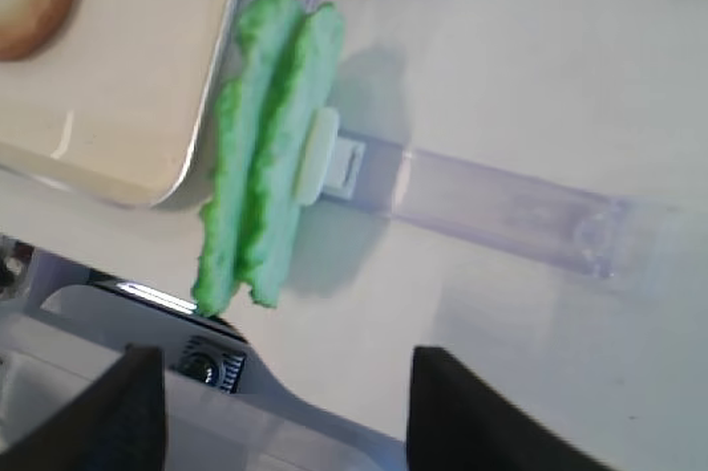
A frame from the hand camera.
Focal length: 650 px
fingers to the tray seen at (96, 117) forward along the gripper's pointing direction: 234 millimeters
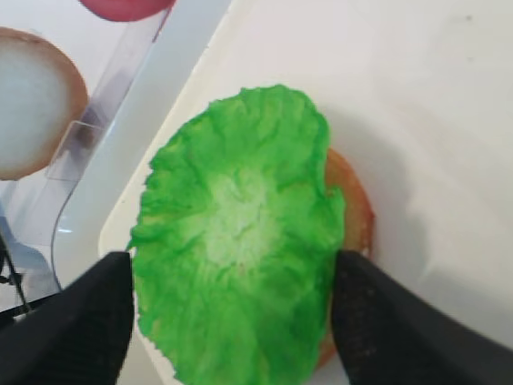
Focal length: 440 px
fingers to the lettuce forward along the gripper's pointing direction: 24 millimeters
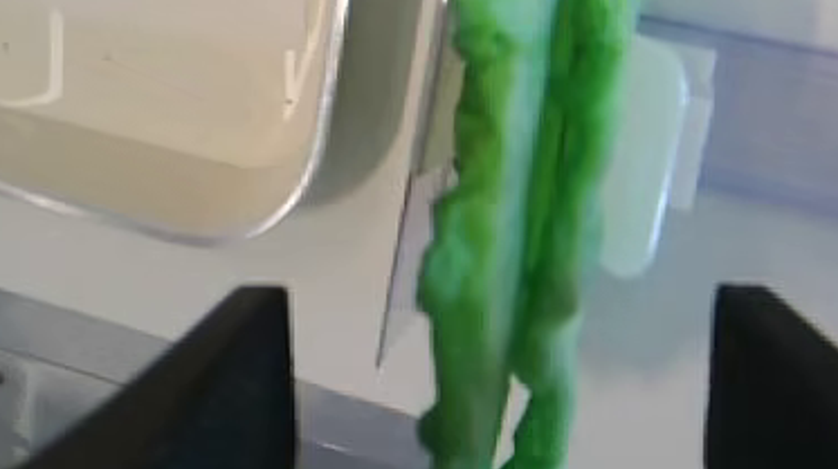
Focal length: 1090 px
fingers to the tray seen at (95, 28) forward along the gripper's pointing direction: 147 millimeters
